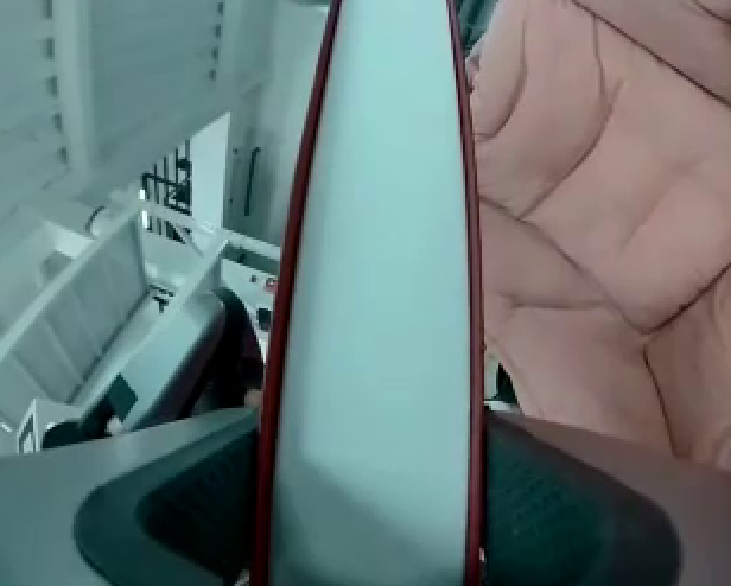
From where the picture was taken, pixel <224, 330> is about 0.5 ft away.
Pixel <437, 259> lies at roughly 0.3 ft from the camera.
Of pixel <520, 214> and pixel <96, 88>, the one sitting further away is pixel <96, 88>.
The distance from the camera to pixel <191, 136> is 10.0 ft.
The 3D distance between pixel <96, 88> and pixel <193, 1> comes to 4.4 ft.
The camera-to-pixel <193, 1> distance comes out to 7.7 ft.
